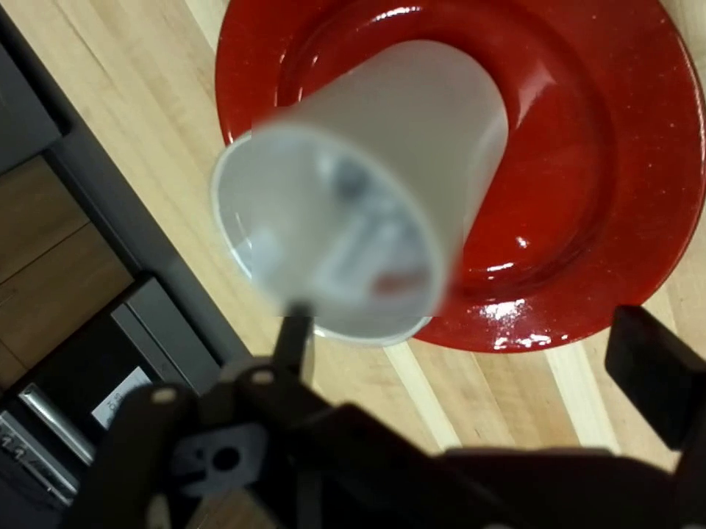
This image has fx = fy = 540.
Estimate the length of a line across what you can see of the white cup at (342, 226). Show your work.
Real span: about 13.8 cm
Edge pixels: (252, 281), (507, 127)
Span in pixels = sqrt((507 - 252)^2 + (281 - 127)^2) = 298 px
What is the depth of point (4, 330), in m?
2.189
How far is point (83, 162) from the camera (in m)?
2.264
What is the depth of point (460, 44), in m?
0.252
